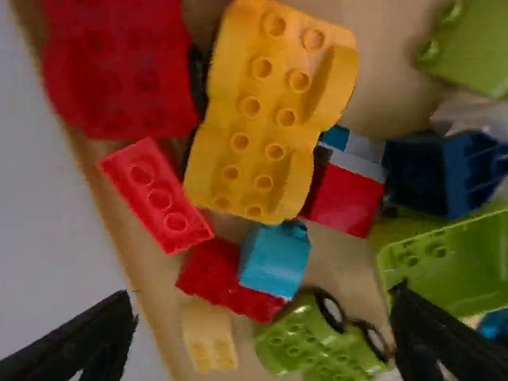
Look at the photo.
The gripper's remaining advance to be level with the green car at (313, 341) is 75mm.
